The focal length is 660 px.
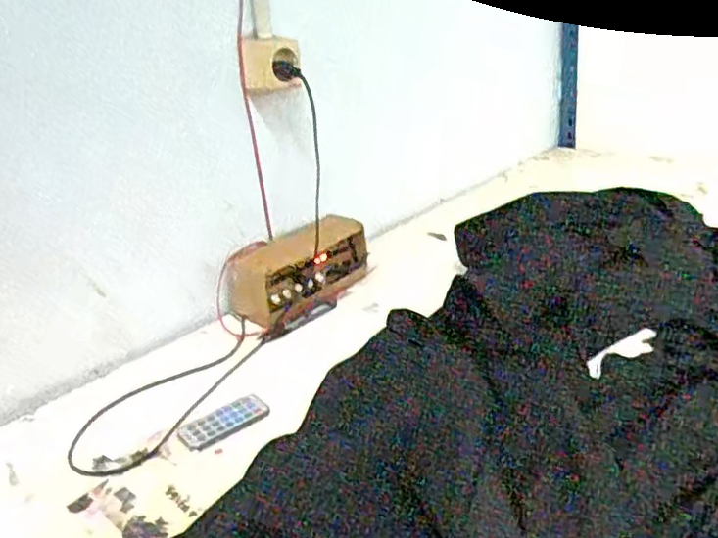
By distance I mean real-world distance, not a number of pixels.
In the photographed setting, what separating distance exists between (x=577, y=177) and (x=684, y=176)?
0.573 feet

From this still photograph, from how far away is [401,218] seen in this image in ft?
3.250

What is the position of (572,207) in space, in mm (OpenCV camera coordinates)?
(253, -73, 783)

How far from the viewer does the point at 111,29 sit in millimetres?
592

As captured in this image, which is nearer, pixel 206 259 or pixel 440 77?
pixel 206 259

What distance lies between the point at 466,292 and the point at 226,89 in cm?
35.3

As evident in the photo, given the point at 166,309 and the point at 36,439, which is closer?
the point at 36,439

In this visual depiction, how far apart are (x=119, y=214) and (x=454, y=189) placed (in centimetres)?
59.4

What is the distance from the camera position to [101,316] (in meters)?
0.734

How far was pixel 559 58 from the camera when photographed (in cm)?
128.8

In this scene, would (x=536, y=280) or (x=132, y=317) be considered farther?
(x=132, y=317)

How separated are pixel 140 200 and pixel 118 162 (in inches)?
2.17

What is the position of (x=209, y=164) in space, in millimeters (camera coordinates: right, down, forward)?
(-172, -120, 759)

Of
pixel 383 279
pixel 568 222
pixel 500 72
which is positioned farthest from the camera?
pixel 500 72

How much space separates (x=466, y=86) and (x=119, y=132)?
65.4 cm

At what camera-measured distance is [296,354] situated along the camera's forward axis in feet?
2.403

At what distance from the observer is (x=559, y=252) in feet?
2.299

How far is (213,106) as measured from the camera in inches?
28.96

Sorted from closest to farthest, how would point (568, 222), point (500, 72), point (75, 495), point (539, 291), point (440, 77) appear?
1. point (75, 495)
2. point (539, 291)
3. point (568, 222)
4. point (440, 77)
5. point (500, 72)

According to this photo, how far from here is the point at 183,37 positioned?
67.3cm

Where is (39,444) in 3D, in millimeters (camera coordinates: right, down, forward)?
(-303, 167, 626)

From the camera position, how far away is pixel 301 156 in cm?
88.0

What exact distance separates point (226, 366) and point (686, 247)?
20.39 inches
